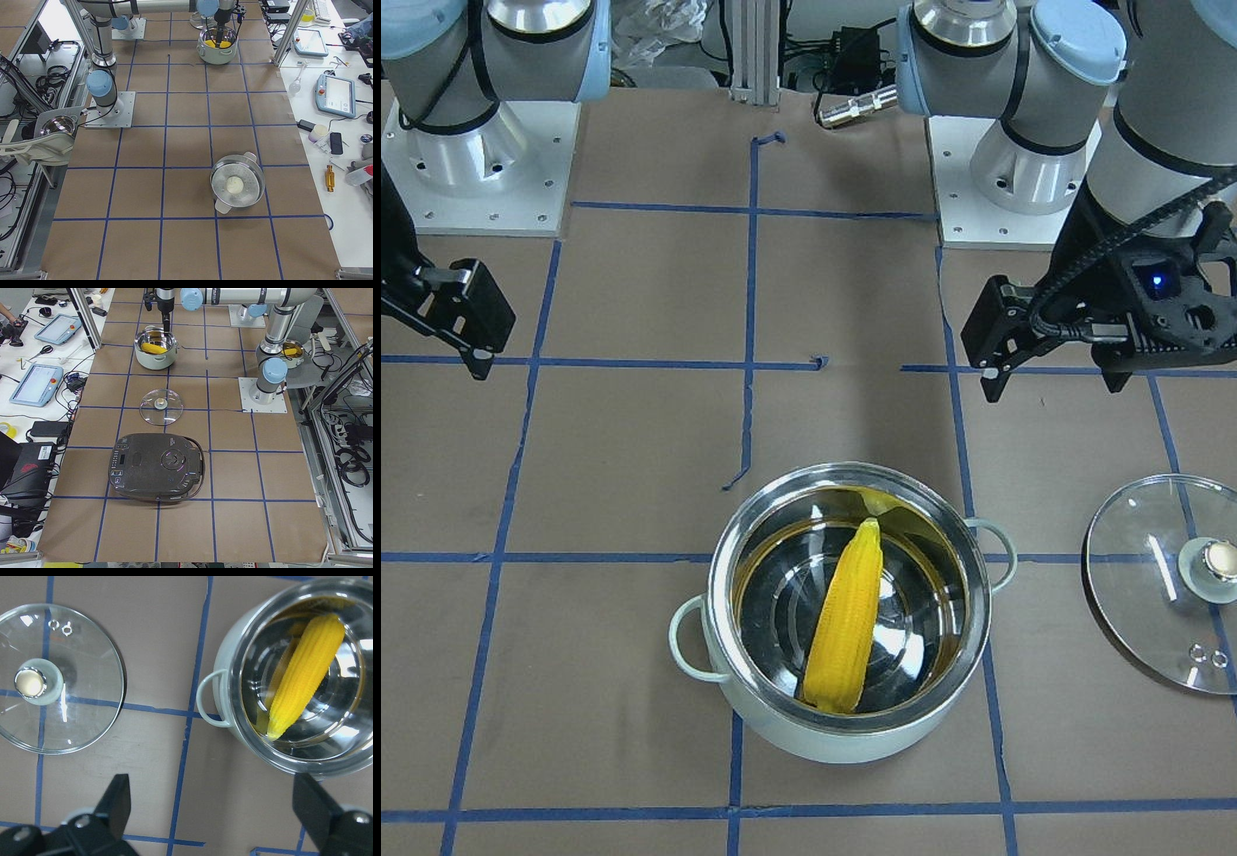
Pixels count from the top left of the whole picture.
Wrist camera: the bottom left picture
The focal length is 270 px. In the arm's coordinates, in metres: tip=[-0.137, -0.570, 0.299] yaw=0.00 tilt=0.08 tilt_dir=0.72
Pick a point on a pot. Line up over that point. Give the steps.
Pot: at (233, 664)
Going straight down, the gripper lands at: (191, 711)
Gap right in the picture: about 0.042 m
Gap up in the picture: about 0.071 m
Picture right, in the arm's axes = (cos(yaw), sin(yaw)) = (cos(0.00), sin(0.00)) = (1.000, 0.000)
Picture up, in the arm's axes = (-sin(yaw), cos(yaw)) = (0.000, 1.000)
Move = gap right * picture right + gap up * picture up = 0.042 * (1.000, 0.000) + 0.071 * (0.000, 1.000) = (0.042, 0.071) m
Target = tip + move = (-0.137, -0.570) + (0.042, 0.071) = (-0.095, -0.499) m
Length of the move = sqrt(0.042^2 + 0.071^2) = 0.082 m
Already lined up (within 0.02 m)? 0.082 >= 0.02, so no
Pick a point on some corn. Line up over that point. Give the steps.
Corn: at (303, 675)
Going straight down, the gripper lands at: (191, 711)
Gap right in the picture: about 0.147 m
Gap up in the picture: about 0.057 m
Picture right, in the arm's axes = (cos(yaw), sin(yaw)) = (cos(0.00), sin(0.00)) = (1.000, 0.000)
Picture up, in the arm's axes = (-sin(yaw), cos(yaw)) = (0.000, 1.000)
Move = gap right * picture right + gap up * picture up = 0.147 * (1.000, 0.000) + 0.057 * (0.000, 1.000) = (0.147, 0.057) m
Target = tip + move = (-0.137, -0.570) + (0.147, 0.057) = (0.010, -0.513) m
Length of the move = sqrt(0.147^2 + 0.057^2) = 0.158 m
Already lined up (within 0.02 m)? 0.158 >= 0.02, so no
